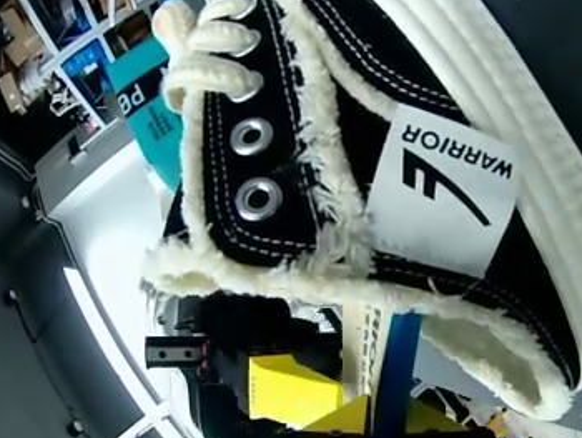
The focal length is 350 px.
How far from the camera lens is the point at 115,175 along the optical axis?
2990 millimetres

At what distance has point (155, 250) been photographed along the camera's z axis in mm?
98

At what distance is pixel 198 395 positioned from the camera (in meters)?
0.201

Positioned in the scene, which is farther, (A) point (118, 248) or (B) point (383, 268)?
(A) point (118, 248)

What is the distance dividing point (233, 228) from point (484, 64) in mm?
80

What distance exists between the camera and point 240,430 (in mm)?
199

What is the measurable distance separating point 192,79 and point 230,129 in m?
0.023

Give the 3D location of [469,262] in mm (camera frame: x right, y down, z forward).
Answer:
(44, 10, 78)

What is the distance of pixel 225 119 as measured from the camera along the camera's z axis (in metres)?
0.096

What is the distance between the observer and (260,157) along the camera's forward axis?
91 millimetres

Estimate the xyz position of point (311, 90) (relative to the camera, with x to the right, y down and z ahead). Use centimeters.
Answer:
(0.4, -3.5, 9.2)

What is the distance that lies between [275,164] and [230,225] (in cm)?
2.0

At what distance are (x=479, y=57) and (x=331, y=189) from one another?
0.056m

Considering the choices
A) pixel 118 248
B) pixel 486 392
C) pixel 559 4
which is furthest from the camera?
pixel 118 248

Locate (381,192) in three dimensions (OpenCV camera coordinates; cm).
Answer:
(2.2, -0.7, 8.4)

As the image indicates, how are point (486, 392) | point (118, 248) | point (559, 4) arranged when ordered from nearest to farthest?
point (559, 4), point (486, 392), point (118, 248)

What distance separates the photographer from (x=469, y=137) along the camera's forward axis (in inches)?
3.06

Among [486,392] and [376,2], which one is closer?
[376,2]

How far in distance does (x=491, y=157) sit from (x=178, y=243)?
85mm

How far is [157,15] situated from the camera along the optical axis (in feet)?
0.413

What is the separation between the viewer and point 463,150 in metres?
0.078

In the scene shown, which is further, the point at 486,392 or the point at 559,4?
the point at 486,392

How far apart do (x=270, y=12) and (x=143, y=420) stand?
1657 millimetres
